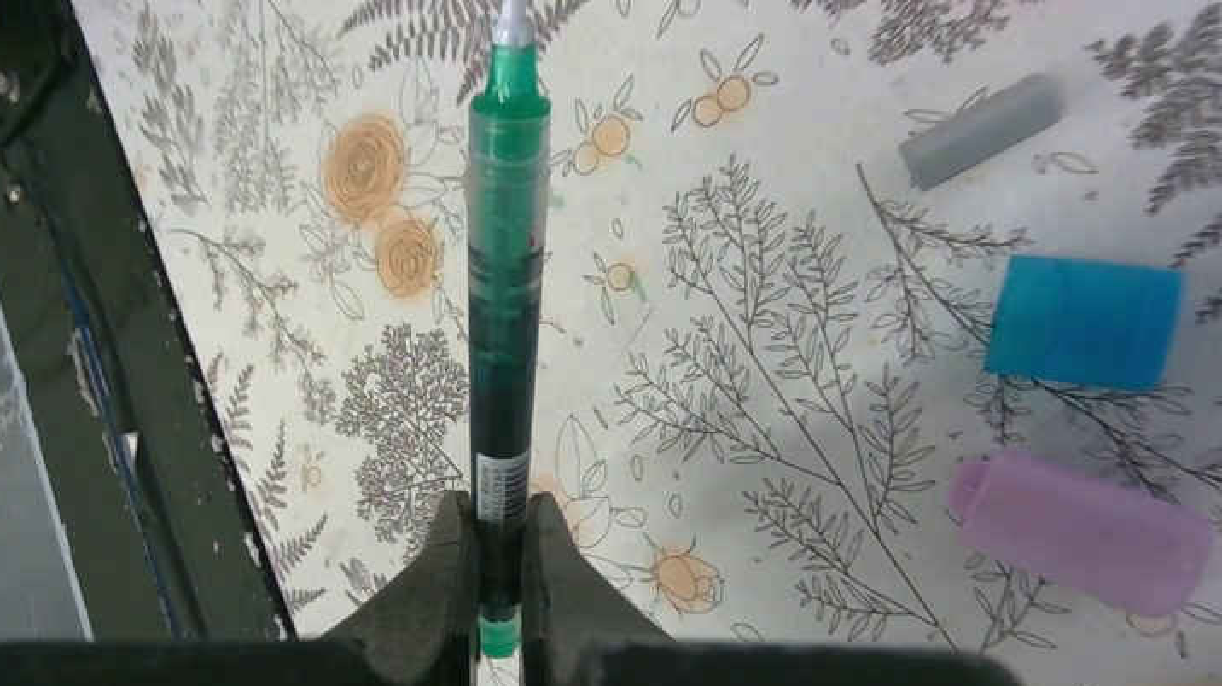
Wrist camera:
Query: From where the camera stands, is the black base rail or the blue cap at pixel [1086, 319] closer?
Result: blue cap
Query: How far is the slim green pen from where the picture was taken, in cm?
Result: 9.1
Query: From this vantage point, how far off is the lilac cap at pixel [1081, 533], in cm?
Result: 15.0
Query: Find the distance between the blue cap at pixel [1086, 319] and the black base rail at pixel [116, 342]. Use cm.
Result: 36.5
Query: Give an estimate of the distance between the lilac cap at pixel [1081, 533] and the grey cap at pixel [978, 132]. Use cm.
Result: 9.3
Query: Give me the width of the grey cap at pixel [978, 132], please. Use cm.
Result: 1.3
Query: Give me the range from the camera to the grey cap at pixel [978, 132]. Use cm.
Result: 17.1
